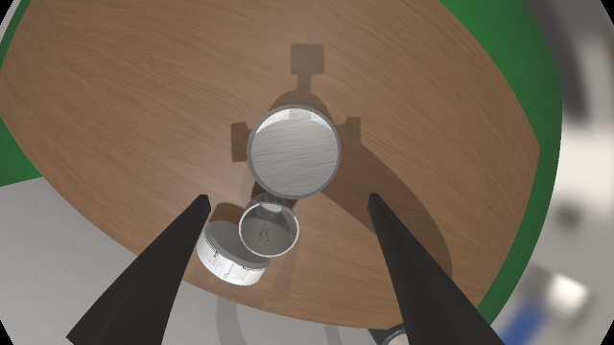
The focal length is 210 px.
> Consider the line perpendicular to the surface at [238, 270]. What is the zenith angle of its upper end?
Approx. 12°
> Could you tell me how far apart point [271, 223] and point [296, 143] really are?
Approx. 14.2 centimeters
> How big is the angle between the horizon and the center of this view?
Approx. 77°
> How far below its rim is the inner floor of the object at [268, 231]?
Approx. 7.8 centimeters
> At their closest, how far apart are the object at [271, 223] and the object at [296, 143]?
Approx. 1.1 centimeters
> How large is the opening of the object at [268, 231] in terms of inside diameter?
Approx. 5.4 centimeters
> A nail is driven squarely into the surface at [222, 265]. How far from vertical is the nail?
Approx. 11°
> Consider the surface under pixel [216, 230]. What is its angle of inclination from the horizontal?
Approx. 90°
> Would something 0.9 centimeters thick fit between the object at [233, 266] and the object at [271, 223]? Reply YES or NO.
YES
